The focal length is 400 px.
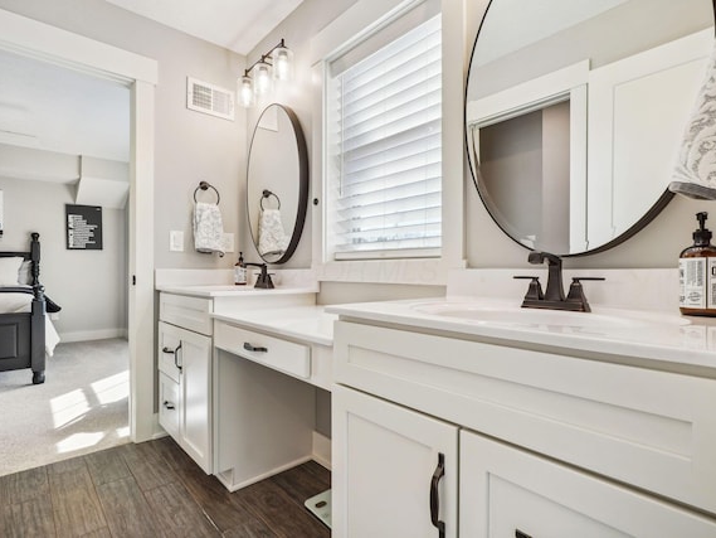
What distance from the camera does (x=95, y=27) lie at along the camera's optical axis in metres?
2.16

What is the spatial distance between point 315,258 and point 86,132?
364 cm

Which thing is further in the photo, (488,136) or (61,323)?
(61,323)

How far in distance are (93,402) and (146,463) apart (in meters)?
1.27

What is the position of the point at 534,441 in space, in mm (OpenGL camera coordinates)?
(295, -288, -668)

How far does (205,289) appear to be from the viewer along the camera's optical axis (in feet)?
6.88

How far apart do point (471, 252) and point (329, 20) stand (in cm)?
146

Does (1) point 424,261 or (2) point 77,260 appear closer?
(1) point 424,261

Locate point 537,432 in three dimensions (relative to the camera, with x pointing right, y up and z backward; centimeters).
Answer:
(30, -27, -66)

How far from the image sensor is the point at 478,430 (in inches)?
29.4

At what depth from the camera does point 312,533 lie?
148 centimetres

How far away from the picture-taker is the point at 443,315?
1.07 metres

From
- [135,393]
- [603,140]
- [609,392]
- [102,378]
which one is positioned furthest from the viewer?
[102,378]

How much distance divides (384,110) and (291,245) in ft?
2.85

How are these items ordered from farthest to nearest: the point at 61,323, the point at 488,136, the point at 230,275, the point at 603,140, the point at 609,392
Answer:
the point at 61,323
the point at 230,275
the point at 488,136
the point at 603,140
the point at 609,392

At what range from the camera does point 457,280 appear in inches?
54.9

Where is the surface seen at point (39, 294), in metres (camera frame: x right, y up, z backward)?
(-2.93, -0.23, -3.68)

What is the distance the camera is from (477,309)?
1.11m

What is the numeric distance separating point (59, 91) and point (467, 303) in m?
3.75

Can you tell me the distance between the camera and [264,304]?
74.7 inches

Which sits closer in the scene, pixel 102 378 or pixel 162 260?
pixel 162 260

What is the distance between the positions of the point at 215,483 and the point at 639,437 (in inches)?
70.4

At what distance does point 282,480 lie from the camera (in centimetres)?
186
